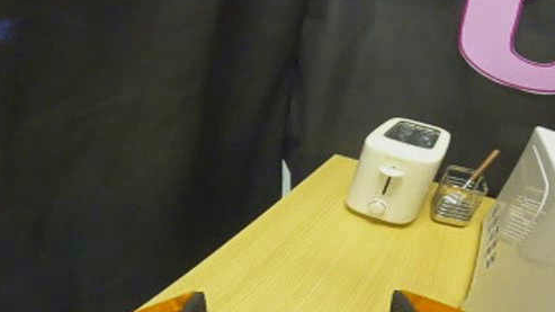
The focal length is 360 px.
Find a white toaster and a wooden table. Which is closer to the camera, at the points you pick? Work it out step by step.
White toaster: at (396, 167), depth ≈ 53.7 cm
Wooden table: at (303, 282), depth ≈ 45.6 cm
Comparison: 45.6 < 53.7
Closer: wooden table
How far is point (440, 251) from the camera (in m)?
0.548
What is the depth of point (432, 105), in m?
0.703
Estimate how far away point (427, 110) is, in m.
0.713
